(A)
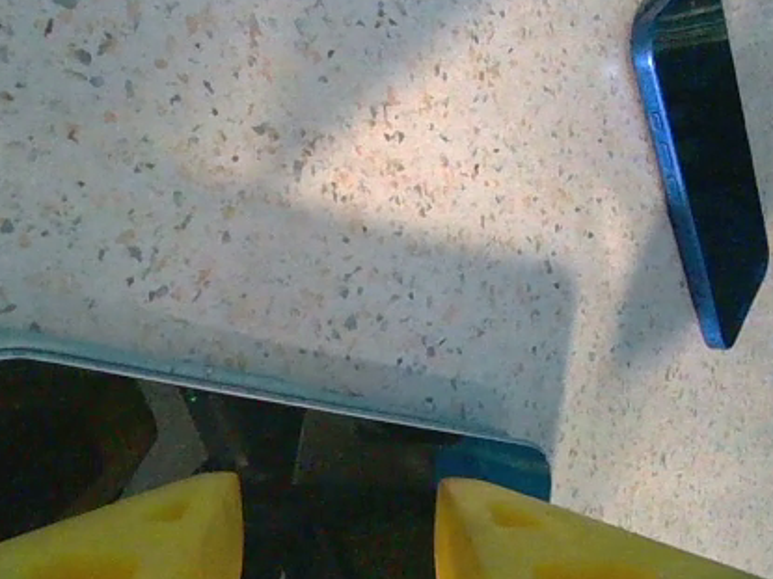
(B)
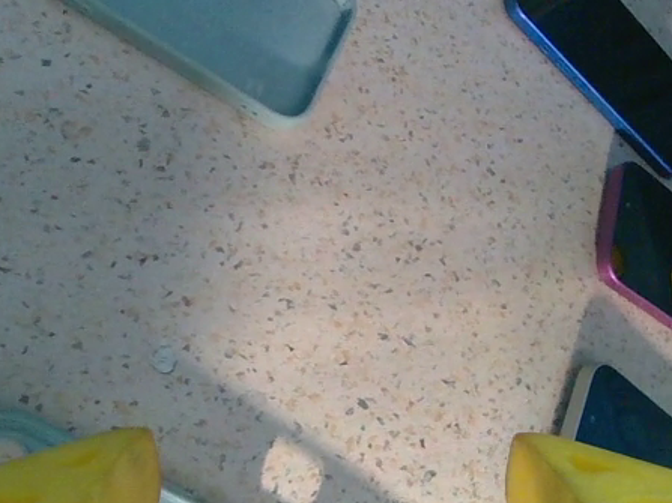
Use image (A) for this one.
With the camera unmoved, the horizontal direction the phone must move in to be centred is left.
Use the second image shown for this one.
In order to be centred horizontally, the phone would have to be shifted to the left.
